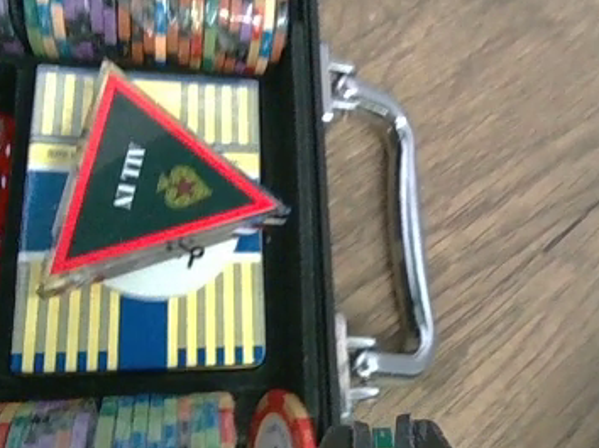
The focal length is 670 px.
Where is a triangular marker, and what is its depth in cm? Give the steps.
Location: (149, 195)
Edge pixels: (73, 285), (196, 136)
Size in the image = √((196 - 73)² + (285 - 136)²) = 193 px
Physical size ≈ 5.2 cm
Distance = focal length · physical size / size in the image = 670 · 5.2 / 193 = 18.1 cm
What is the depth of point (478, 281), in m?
0.244
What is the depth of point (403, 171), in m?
0.241
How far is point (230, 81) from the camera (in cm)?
21.4
